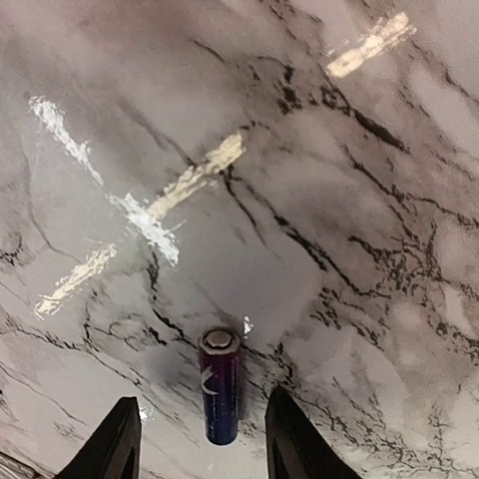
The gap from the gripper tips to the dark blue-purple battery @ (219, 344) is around 1.2 in.
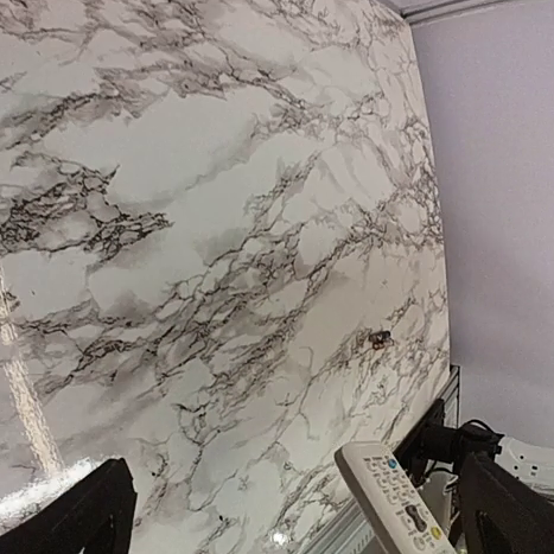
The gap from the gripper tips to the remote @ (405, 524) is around 5.5 in.
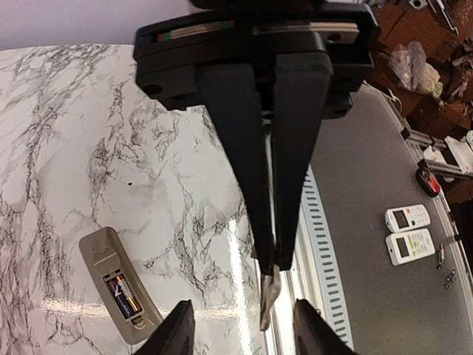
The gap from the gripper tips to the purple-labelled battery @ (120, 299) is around 7.4 in.
